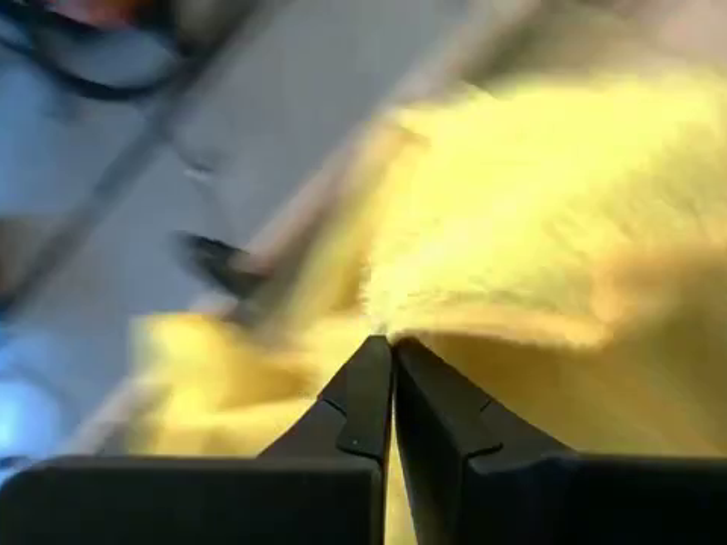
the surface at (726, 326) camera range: 0.204 metres.
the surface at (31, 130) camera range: 2.246 metres.
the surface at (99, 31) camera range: 1.986 metres.
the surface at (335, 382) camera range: 0.080 metres.
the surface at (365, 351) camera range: 0.094 metres.
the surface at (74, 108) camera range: 2.114 metres.
